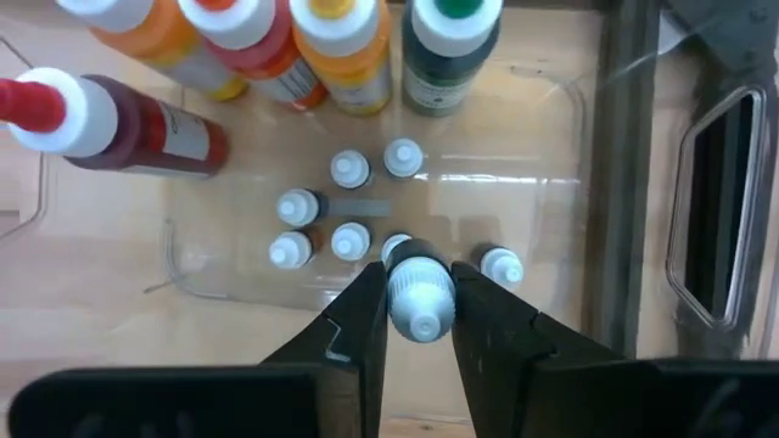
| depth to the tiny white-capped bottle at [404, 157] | 17.2 centimeters |
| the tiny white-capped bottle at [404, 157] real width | 1.7 centimeters |
